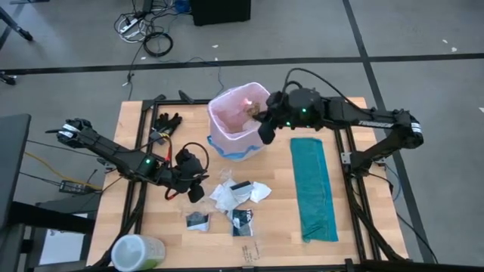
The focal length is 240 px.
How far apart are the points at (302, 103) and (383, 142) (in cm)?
38.1
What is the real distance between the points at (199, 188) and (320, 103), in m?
0.457
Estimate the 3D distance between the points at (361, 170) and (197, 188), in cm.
61.1
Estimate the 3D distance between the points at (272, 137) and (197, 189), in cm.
30.1
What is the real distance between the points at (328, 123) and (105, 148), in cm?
61.4
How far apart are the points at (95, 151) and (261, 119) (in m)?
0.546
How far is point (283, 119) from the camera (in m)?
0.689
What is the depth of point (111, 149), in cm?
68.1
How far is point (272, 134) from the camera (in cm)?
68.7
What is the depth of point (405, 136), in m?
0.658
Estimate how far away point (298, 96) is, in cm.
60.4
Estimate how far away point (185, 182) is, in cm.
70.3
